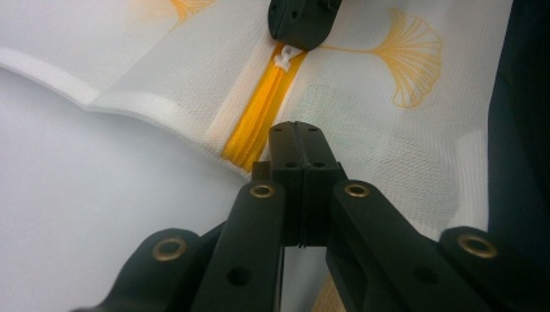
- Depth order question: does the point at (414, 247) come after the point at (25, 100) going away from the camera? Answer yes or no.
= No
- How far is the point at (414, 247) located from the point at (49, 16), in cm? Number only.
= 19.3
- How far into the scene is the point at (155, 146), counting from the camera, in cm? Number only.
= 12.0
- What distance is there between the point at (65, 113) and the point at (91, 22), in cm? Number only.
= 5.2
